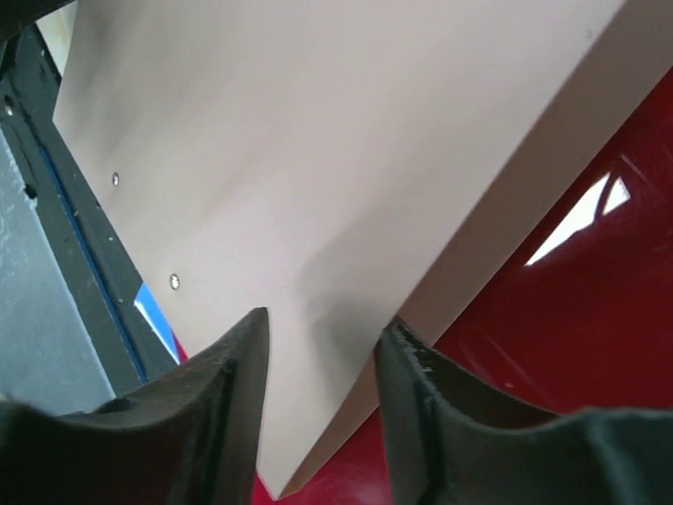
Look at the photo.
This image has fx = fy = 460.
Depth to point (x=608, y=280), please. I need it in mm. Roughly 144 mm.
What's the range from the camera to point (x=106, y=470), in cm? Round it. 5 cm, roughly.
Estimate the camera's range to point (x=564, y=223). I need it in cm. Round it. I'd say 15 cm.
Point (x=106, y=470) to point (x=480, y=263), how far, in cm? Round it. It's about 12 cm.
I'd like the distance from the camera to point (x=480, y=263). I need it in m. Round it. It's 0.14 m away.
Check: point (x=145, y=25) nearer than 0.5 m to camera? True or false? true
